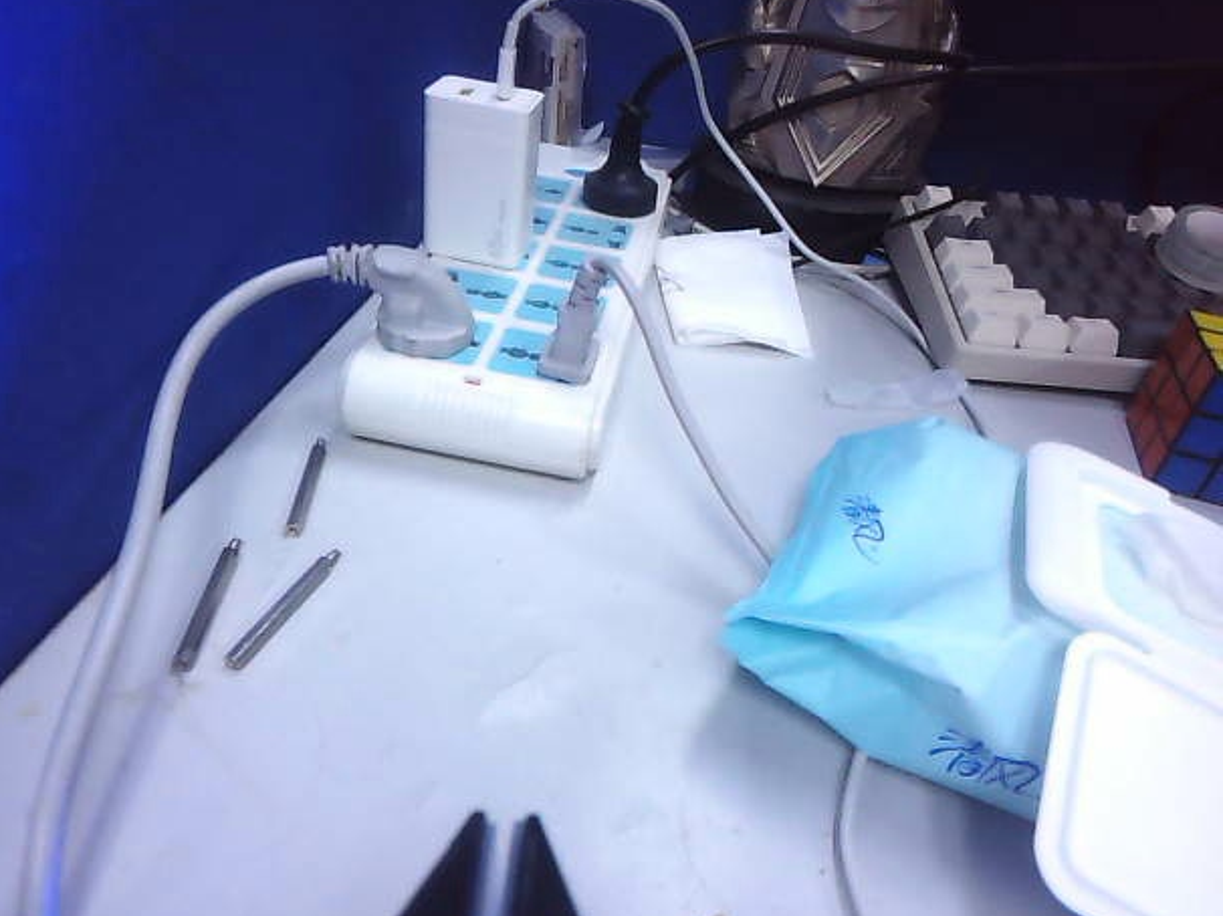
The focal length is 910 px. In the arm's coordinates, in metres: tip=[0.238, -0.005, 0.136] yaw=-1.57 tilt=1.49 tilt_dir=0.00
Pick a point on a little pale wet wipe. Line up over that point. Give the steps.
Little pale wet wipe: pixel (1167, 547)
Where the gripper would land: below the image
Error right in the image ≈ 0.175 m
Error up in the image ≈ 0.147 m
Image right, in the arm's axes = (cos(yaw), sin(yaw)) = (cos(-1.57), sin(-1.57)) = (0.001, -1.000)
Image up, in the arm's axes = (-sin(yaw), cos(yaw)) = (1.000, 0.001)
Move = error right × image right + error up × image up = 0.175 × (0.001, -1.000) + 0.147 × (1.000, 0.001) = (0.147, -0.175) m
Target = tip + move = (0.238, -0.005) + (0.147, -0.175) = (0.385, -0.180) m
Distance to move = √(0.147² + (-0.175)²) = 0.229 m
Lined up before moving (within 0.02 m)? 0.229 ≥ 0.02, so no
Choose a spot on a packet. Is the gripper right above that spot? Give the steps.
Packet: pixel (901, 620)
Where the gripper would land: below the image
Error right in the image ≈ 0.092 m
Error up in the image ≈ 0.115 m
Image right, in the arm's axes = (cos(yaw), sin(yaw)) = (cos(-1.57), sin(-1.57)) = (0.001, -1.000)
Image up, in the arm's axes = (-sin(yaw), cos(yaw)) = (1.000, 0.001)
Move = error right × image right + error up × image up = 0.092 × (0.001, -1.000) + 0.115 × (1.000, 0.001) = (0.115, -0.092) m
Target = tip + move = (0.238, -0.005) + (0.115, -0.092) = (0.353, -0.097) m
Distance to move = √(0.115² + (-0.092)²) = 0.147 m
Lined up (within 0.02 m)? 0.147 ≥ 0.02, so no
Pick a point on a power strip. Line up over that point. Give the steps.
Power strip: pixel (505, 348)
Where the gripper would land: below the image
Error right in the image ≈ -0.022 m
Error up in the image ≈ 0.258 m
Image right, in the arm's axes = (cos(yaw), sin(yaw)) = (cos(-1.57), sin(-1.57)) = (0.001, -1.000)
Image up, in the arm's axes = (-sin(yaw), cos(yaw)) = (1.000, 0.001)
Move = error right × image right + error up × image up = -0.022 × (0.001, -1.000) + 0.258 × (1.000, 0.001) = (0.258, 0.022) m
Target = tip + move = (0.238, -0.005) + (0.258, 0.022) = (0.496, 0.017) m
Distance to move = √(0.258² + 0.022²) = 0.259 m
Lined up before moving (within 0.02 m)? 0.259 ≥ 0.02, so no
